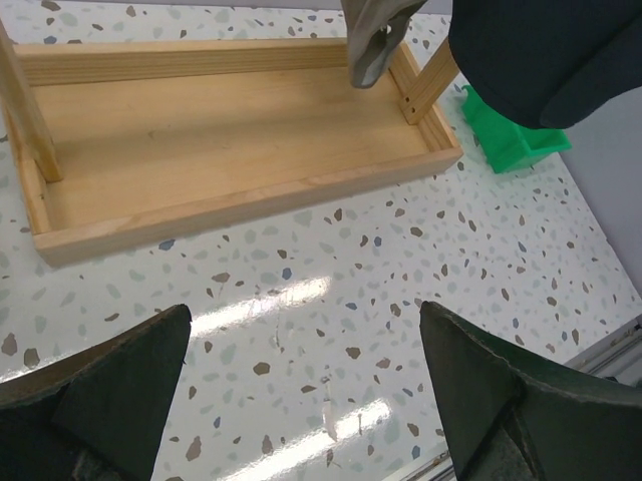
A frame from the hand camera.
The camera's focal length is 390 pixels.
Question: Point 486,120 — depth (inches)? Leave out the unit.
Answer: 27.3

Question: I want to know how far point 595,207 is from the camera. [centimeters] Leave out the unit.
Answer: 77.0

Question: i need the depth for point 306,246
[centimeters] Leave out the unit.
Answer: 51.6

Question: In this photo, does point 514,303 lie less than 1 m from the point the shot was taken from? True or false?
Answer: true

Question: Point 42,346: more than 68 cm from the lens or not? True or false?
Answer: false

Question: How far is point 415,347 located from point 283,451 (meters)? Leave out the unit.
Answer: 0.213

